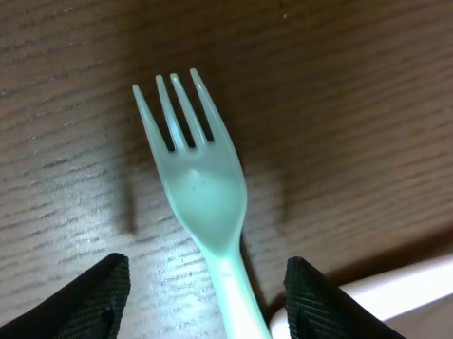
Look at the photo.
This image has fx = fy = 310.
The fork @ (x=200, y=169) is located 34mm from the end effector's fingertips.
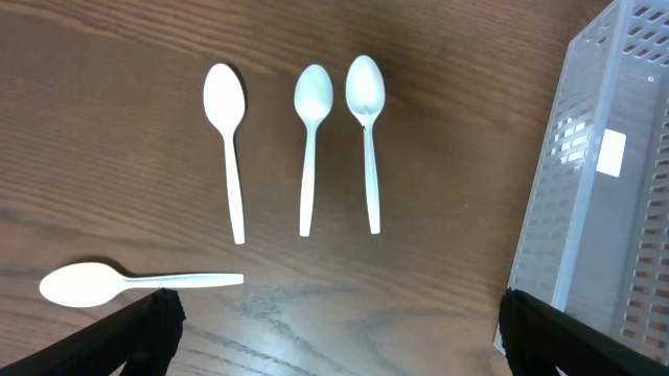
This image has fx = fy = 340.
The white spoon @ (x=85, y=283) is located 307mm from the end effector's fingertips.
